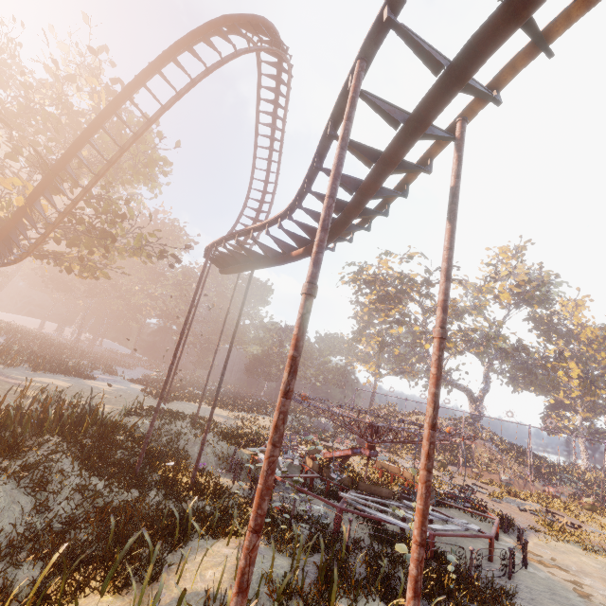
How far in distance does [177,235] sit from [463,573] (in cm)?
7286

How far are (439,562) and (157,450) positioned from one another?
12.6 m

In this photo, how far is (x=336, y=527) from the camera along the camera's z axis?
32.3 ft

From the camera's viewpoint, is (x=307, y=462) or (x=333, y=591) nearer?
(x=333, y=591)

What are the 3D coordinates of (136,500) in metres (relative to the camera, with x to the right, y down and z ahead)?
(-5.51, 6.54, 10.04)

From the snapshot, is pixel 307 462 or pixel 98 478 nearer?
pixel 98 478

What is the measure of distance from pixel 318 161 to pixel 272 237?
12.9ft

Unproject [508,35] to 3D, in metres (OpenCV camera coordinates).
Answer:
(2.47, -3.20, 3.63)

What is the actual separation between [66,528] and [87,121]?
68.9 ft

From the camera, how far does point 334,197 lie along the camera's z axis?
4148 mm

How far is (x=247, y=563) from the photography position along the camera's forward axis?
3.00 meters

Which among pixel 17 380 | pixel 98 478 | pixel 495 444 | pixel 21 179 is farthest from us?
pixel 495 444

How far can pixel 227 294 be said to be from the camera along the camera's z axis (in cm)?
7106

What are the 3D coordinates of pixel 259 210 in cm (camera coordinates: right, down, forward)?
(-363, -777, 2550)

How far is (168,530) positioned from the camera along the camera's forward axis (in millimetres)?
8242

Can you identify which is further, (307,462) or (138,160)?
(138,160)

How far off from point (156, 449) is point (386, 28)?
17.1m

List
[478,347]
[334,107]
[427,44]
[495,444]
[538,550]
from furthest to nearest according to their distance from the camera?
[478,347] → [495,444] → [538,550] → [334,107] → [427,44]

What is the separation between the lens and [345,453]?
17781 millimetres

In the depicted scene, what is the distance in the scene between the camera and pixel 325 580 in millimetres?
7664

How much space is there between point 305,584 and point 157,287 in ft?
252

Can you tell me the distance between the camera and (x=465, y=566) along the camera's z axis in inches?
374

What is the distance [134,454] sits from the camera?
11.9 meters
